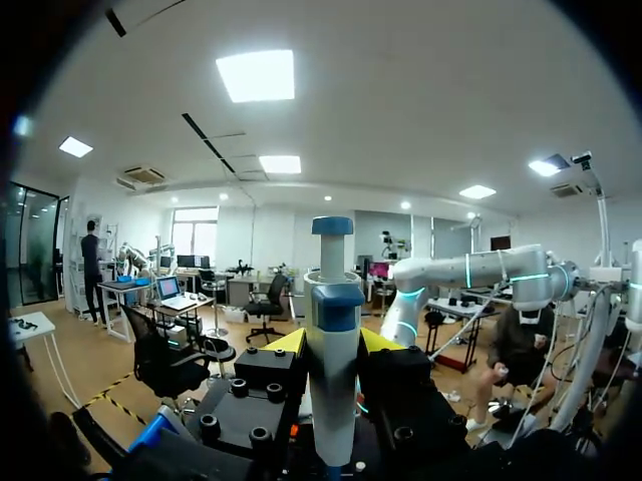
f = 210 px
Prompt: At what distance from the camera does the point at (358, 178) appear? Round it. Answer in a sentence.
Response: From the lens, the point at (358, 178) is about 142 inches away.

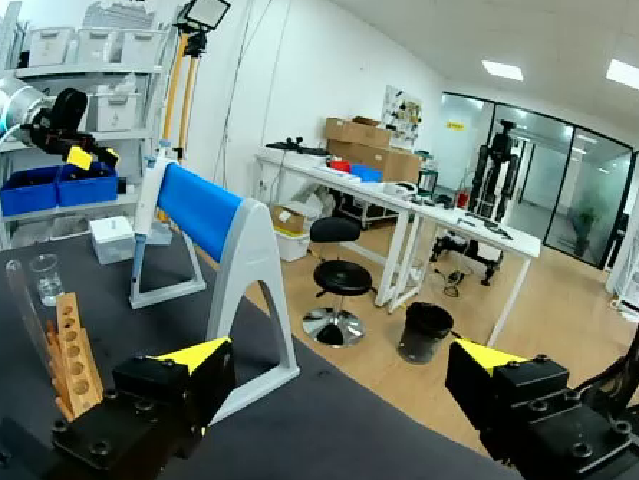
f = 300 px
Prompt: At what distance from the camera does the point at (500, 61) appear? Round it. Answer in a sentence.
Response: From the lens, the point at (500, 61) is about 124 inches away.

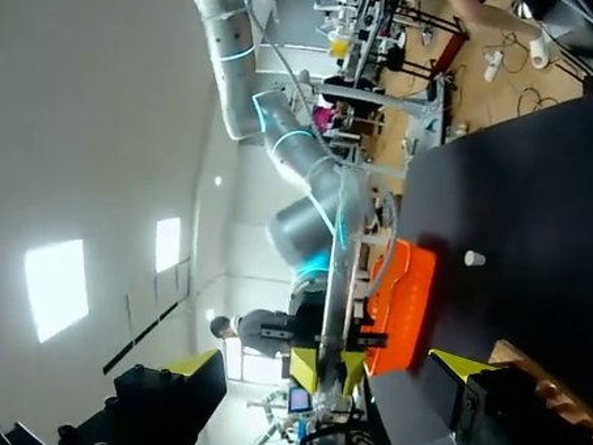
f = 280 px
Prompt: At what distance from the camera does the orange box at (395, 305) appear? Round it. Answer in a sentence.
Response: From the lens, the orange box at (395, 305) is about 19 inches away.

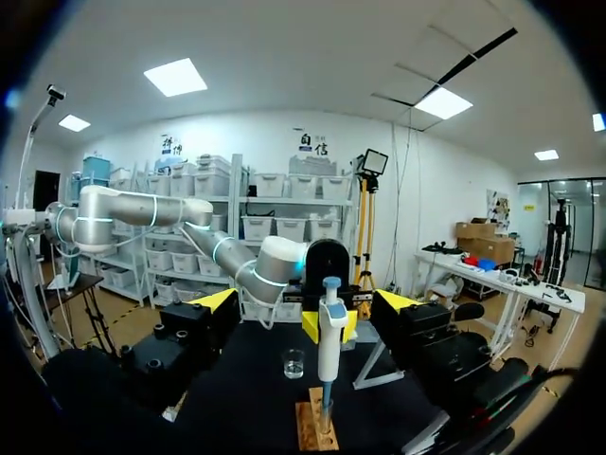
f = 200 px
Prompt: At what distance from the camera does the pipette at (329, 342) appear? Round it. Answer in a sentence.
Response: From the lens, the pipette at (329, 342) is about 7 inches away.

